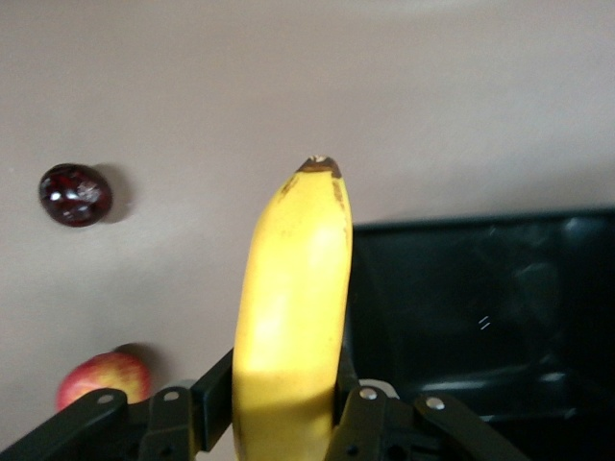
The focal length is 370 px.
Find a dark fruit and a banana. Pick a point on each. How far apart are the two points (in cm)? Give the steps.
Dark fruit: at (75, 196), depth ≈ 33.7 cm
Banana: at (289, 331), depth ≈ 12.0 cm
Gap across the image ≈ 21.8 cm
Depth gap = 33.7 - 12.0 = 21.7 cm
Straight-line distance = √(gap across the image² + depth gap²) = √(21.8² + 21.7²) = 30.8 cm
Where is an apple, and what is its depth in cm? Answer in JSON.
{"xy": [118, 370], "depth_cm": 35.0}
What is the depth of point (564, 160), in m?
0.391
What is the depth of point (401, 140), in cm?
38.7
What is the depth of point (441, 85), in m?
0.384
